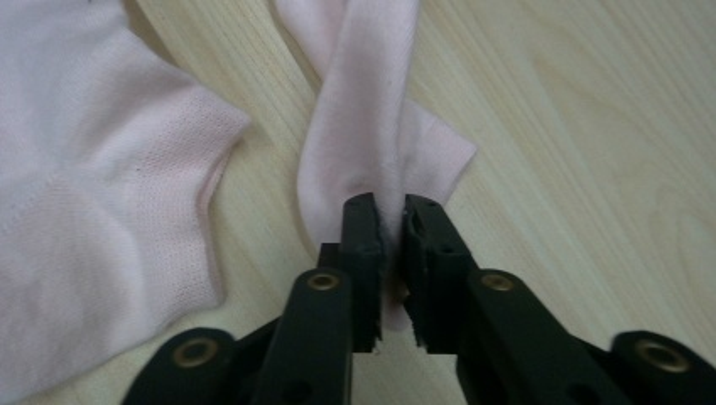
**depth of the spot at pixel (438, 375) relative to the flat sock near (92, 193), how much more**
2.1cm behind.

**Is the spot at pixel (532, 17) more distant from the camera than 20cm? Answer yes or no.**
No

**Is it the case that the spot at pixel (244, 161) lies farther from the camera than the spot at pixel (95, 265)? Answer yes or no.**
Yes

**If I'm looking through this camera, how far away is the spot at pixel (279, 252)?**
I'd estimate 11.2cm.

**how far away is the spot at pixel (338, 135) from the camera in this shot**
I'd estimate 9.5cm.

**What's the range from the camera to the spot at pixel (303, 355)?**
Around 5.0cm.

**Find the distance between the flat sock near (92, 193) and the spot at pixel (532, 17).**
They're about 17.1cm apart.

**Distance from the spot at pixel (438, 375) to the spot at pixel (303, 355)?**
Roughly 8.1cm in a straight line.

